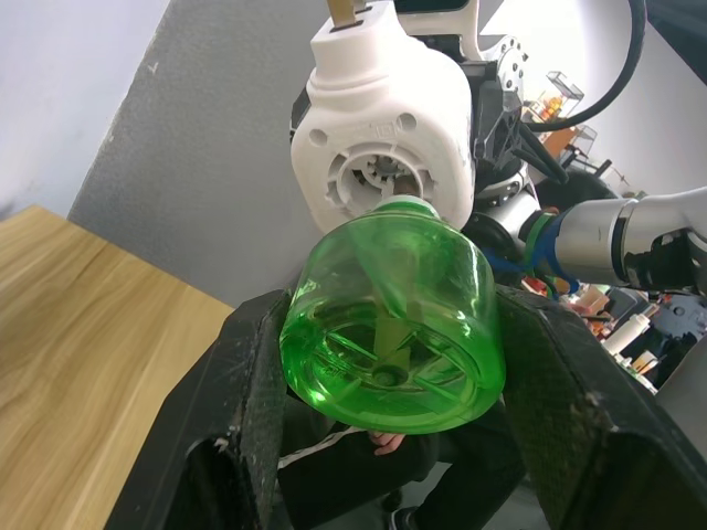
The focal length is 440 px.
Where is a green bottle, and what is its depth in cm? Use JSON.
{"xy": [391, 342], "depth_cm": 8.2}
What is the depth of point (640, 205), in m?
0.281
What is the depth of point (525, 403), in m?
0.078
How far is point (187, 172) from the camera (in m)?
0.727
